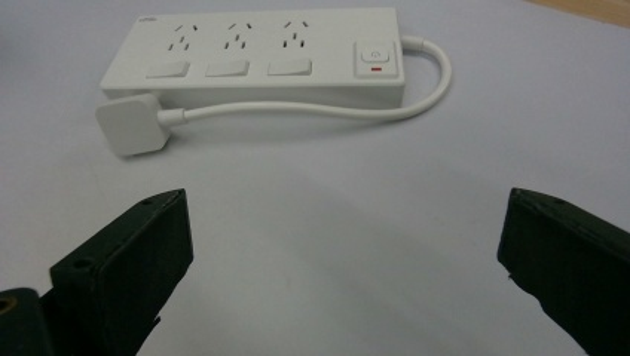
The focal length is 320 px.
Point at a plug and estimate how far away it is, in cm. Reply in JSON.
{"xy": [137, 135], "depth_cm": 20.9}
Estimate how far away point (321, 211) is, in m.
0.19
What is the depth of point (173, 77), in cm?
22.5
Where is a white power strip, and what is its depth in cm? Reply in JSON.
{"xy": [311, 61], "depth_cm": 22.2}
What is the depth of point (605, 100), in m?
0.22
